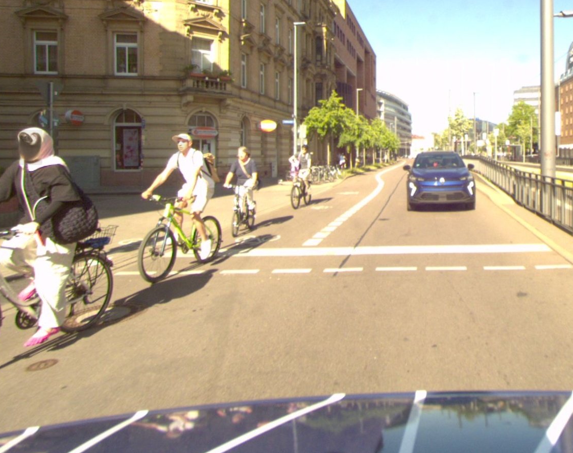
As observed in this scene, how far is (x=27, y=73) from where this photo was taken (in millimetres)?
25180

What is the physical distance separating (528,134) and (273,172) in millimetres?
42050

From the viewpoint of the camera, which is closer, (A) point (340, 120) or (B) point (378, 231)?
(B) point (378, 231)

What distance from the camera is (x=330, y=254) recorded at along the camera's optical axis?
799cm

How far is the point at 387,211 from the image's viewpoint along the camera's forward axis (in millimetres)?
13033

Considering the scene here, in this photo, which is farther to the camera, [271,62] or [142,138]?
[271,62]

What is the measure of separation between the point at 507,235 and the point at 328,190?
1389 cm

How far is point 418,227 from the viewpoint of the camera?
1000cm

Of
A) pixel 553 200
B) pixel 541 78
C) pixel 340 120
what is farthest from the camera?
pixel 340 120

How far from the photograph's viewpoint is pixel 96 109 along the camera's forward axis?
25.0 metres

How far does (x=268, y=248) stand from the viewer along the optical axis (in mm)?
8904

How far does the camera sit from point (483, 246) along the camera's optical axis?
7516 mm

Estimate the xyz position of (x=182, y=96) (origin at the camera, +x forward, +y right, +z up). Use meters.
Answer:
(24.15, -4.73, 6.31)

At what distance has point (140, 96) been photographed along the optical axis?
24521 millimetres

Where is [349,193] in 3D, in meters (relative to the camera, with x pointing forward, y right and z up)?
(20.00, 2.74, 1.36)

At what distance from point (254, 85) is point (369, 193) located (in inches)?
520

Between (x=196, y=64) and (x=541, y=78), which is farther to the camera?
(x=196, y=64)

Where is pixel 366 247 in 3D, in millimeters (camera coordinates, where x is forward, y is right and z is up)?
(8339, 1456, -404)

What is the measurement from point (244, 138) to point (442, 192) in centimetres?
1911

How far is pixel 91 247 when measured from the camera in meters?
4.61

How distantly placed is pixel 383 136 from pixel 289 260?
2231 inches

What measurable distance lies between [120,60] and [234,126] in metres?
5.96

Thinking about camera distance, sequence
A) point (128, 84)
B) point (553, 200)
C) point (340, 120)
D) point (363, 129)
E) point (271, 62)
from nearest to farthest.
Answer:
1. point (553, 200)
2. point (128, 84)
3. point (271, 62)
4. point (340, 120)
5. point (363, 129)
